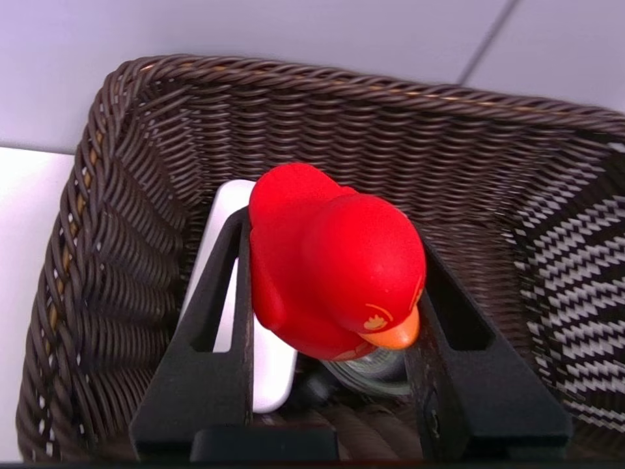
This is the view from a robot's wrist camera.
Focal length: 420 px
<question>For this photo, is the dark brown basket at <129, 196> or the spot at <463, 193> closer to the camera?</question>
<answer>dark brown basket at <129, 196></answer>
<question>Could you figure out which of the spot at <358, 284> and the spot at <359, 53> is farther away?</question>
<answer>spot at <359, 53></answer>
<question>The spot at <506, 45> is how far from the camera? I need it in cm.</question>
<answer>21.1</answer>
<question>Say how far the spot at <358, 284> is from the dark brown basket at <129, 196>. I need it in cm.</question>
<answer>16.2</answer>
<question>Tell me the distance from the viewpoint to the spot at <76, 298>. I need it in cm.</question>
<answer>15.4</answer>
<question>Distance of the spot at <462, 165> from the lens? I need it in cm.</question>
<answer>26.2</answer>
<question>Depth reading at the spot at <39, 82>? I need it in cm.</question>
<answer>23.2</answer>
